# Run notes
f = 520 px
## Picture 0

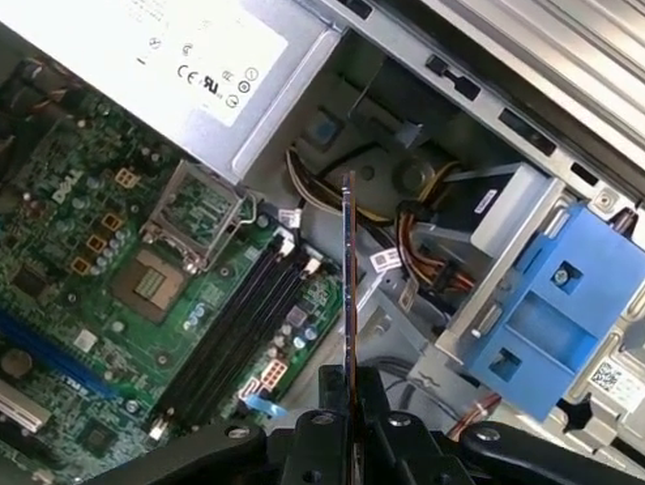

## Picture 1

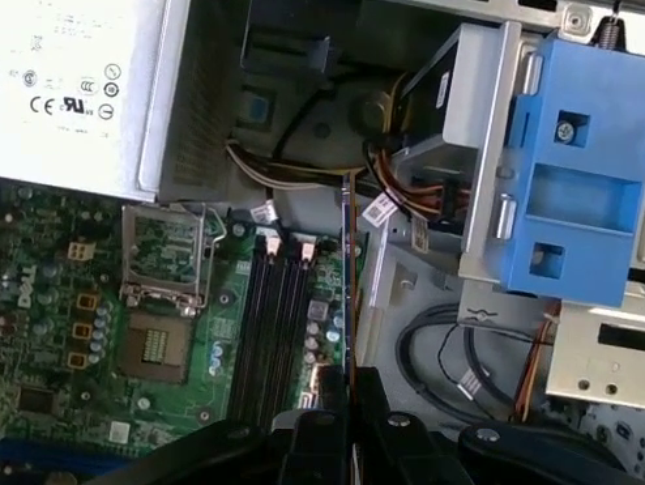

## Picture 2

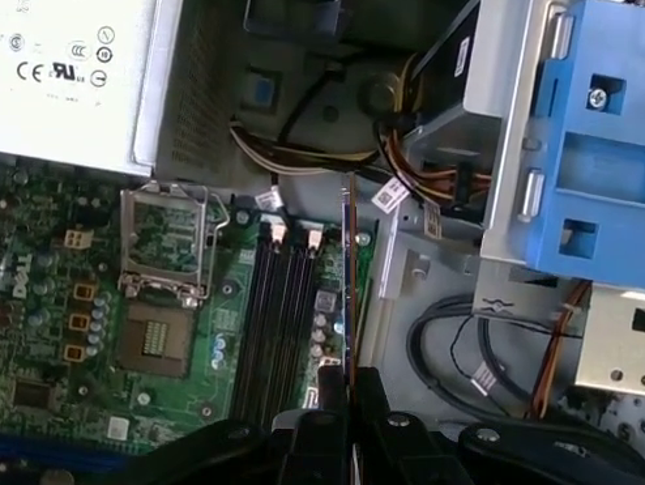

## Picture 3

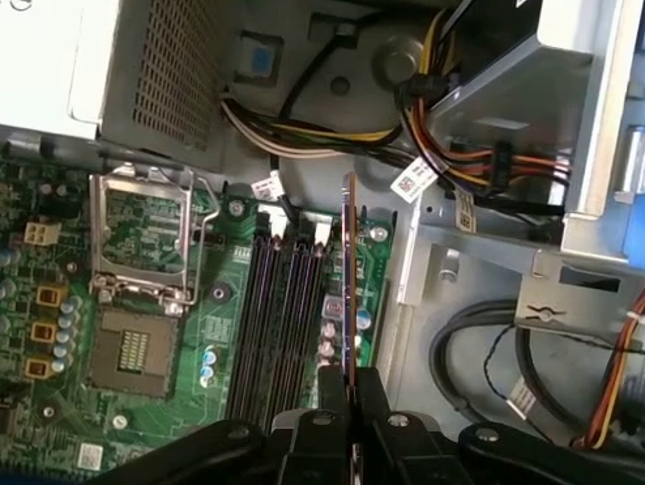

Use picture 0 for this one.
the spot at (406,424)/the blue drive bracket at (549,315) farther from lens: The blue drive bracket at (549,315).
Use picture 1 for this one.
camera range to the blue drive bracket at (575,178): 0.172 m.
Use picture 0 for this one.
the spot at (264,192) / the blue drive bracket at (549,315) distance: 0.209 m.
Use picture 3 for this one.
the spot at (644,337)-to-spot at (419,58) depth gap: 0.044 m.
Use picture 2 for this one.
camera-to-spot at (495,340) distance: 0.324 m.
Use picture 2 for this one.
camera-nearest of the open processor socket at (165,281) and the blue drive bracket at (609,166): The blue drive bracket.
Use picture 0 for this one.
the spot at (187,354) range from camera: 0.358 m.
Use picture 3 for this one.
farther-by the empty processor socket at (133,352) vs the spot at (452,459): 0.163 m.
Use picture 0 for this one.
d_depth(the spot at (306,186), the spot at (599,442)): 0.127 m.
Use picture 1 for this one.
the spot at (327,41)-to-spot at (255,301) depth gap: 0.143 m.
